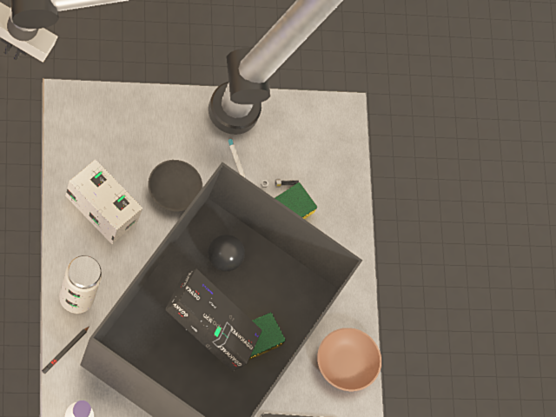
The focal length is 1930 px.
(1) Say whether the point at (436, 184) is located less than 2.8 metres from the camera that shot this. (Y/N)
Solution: N
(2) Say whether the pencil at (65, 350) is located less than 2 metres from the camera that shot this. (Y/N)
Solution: N
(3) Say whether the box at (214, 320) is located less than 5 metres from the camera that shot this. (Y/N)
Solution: Y
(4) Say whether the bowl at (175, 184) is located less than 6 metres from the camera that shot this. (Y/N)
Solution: Y
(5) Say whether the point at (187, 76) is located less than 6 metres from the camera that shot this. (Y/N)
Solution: Y
